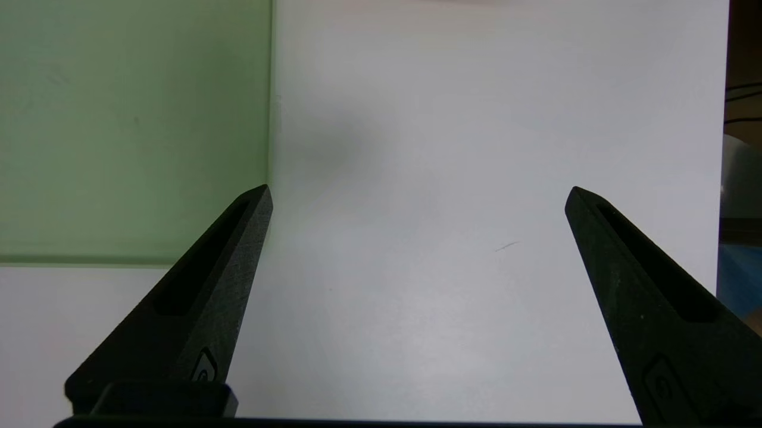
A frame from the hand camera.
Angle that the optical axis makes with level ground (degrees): 85
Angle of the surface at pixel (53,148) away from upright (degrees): 90
